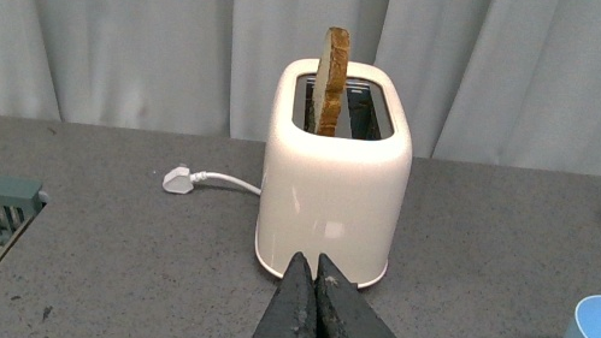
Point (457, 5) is 0.222 m above the work surface.
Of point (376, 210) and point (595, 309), point (595, 309) is lower.
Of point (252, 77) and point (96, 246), point (252, 77) is higher.
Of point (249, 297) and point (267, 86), point (267, 86) is higher.
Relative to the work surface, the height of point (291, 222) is 0.089 m.
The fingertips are 0.281 m off the work surface.
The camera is 0.355 m above the work surface.
